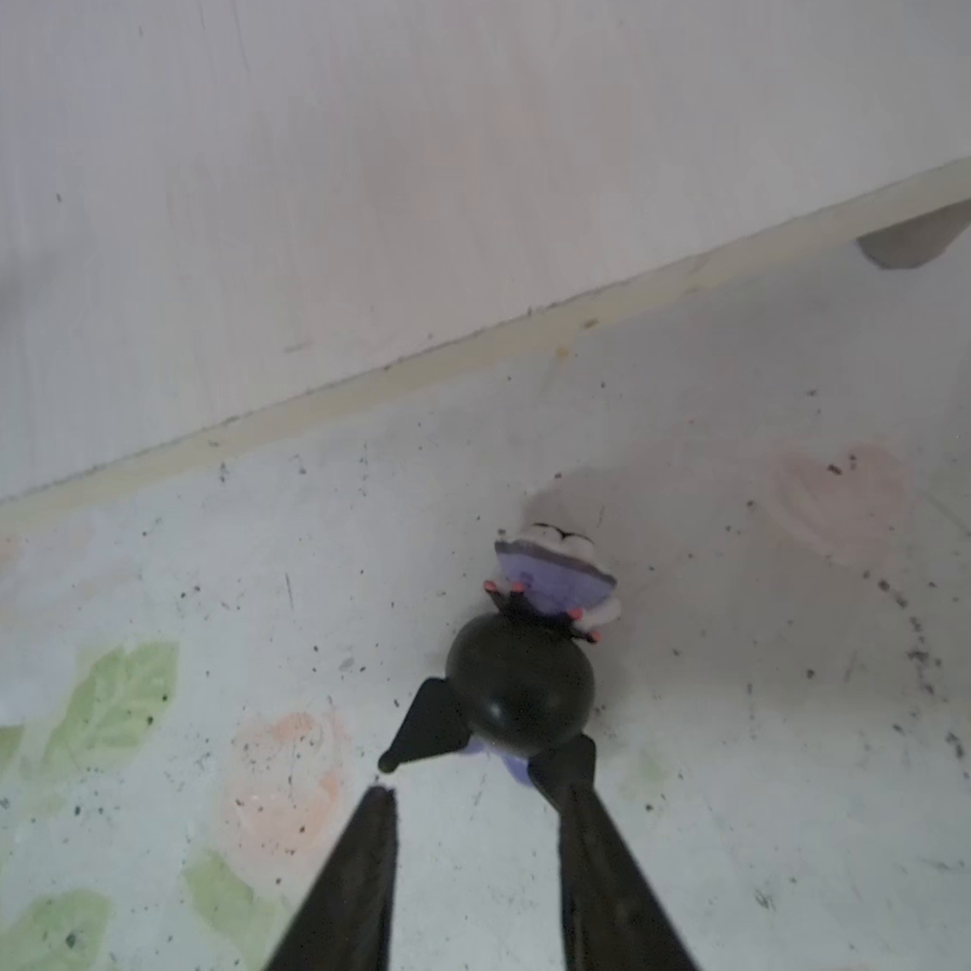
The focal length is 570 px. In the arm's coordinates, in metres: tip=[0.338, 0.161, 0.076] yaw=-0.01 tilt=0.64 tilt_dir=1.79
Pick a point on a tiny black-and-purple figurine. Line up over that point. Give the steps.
Tiny black-and-purple figurine: at (513, 699)
Spot straight below the gripper: (499, 747)
Gap right in the picture ≈ 0.003 m
Gap up in the picture ≈ 0.010 m
Picture right, in the arm's axes = (cos(yaw), sin(yaw)) = (cos(-0.01), sin(-0.01)) = (1.000, -0.010)
Picture up, in the arm's axes = (-sin(yaw), cos(yaw)) = (0.010, 1.000)
Move = gap right × picture right + gap up × picture up = 0.003 × (1.000, -0.010) + 0.010 × (0.010, 1.000) = (0.003, 0.010) m
New position = tip + move = (0.338, 0.161) + (0.003, 0.010) = (0.341, 0.171) m
Distance to move = √(0.003² + 0.010²) = 0.010 m
Lined up before the move (within 0.02 m)? 0.010 < 0.02, so yes
